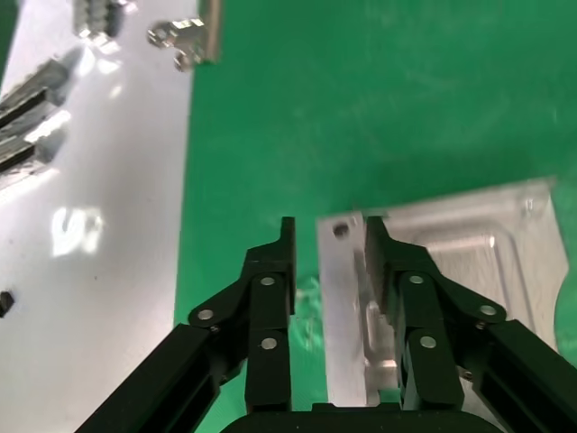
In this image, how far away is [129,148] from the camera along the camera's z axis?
1.580ft

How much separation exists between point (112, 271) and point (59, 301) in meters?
0.084

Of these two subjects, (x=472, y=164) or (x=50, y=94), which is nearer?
(x=472, y=164)

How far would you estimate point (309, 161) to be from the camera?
243mm

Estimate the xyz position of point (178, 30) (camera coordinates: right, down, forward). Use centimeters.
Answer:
(-8.8, -14.9, 31.9)

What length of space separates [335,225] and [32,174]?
1.663ft

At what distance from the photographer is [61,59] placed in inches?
23.23

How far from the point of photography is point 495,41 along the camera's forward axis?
0.219 meters

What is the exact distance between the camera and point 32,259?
504 mm

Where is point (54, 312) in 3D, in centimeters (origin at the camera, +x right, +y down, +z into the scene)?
(-27.2, 11.2, 46.4)

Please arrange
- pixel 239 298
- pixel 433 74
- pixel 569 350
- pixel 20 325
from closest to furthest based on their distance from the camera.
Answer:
pixel 239 298 → pixel 569 350 → pixel 433 74 → pixel 20 325

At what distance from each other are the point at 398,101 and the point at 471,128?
46mm

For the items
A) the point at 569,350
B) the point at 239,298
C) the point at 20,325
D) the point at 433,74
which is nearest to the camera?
the point at 239,298

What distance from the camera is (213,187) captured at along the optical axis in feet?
0.870

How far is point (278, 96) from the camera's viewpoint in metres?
0.268

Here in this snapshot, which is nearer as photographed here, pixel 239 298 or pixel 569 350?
pixel 239 298

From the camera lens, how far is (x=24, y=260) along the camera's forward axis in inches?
20.06

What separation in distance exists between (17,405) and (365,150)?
19.16 inches

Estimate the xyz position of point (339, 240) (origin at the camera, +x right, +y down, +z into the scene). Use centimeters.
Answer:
(2.6, 1.2, 20.0)

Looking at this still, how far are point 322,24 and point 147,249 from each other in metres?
0.289

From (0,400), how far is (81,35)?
48.8 centimetres

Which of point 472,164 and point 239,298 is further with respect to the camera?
point 472,164

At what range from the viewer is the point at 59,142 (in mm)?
538
